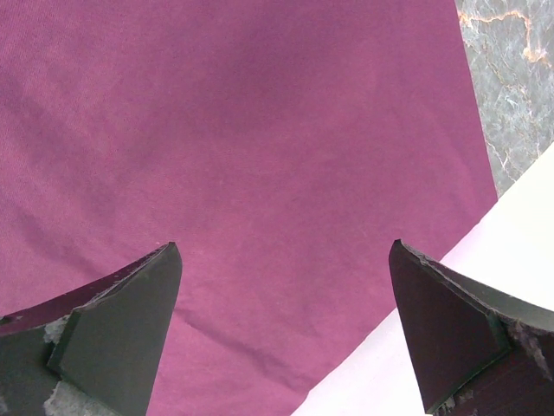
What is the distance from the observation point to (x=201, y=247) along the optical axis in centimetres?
26.8

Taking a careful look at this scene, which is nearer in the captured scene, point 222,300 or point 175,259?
point 175,259

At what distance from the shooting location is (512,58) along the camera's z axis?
32.6cm

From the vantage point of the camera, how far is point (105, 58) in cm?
19.0

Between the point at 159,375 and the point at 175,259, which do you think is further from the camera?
the point at 159,375

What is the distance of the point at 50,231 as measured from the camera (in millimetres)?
217

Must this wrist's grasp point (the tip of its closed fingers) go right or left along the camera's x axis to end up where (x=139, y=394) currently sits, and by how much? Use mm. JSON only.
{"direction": "left", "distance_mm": 43}

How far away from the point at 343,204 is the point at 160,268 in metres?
0.210

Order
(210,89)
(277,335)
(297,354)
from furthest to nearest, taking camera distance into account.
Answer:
(297,354) > (277,335) > (210,89)

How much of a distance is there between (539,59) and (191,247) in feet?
1.175

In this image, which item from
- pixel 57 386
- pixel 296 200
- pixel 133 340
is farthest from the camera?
pixel 296 200

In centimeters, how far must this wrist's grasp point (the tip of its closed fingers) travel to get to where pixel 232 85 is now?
12.1

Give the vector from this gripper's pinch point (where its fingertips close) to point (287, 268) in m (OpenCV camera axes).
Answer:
(0.006, 0.034, 0.167)

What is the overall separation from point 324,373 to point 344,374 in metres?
0.037

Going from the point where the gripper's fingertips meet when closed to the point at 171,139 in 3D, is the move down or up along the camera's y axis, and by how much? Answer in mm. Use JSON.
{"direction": "up", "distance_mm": 58}

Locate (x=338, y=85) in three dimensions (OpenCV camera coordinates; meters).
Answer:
(0.042, -0.084, 0.257)

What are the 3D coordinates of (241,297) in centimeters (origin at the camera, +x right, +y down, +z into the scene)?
(-2.9, 7.4, 30.8)

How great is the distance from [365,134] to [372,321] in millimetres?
228

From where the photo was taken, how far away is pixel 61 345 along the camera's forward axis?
7.2 centimetres

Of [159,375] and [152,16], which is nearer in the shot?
[152,16]

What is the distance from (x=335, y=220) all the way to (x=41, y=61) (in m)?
0.226

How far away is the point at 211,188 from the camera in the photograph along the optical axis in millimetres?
250

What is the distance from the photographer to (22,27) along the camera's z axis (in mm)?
170

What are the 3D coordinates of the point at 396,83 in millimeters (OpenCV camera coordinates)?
(90, -93, 278)

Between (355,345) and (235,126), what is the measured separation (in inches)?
11.89

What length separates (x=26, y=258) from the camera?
8.55 inches

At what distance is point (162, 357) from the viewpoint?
0.300 m
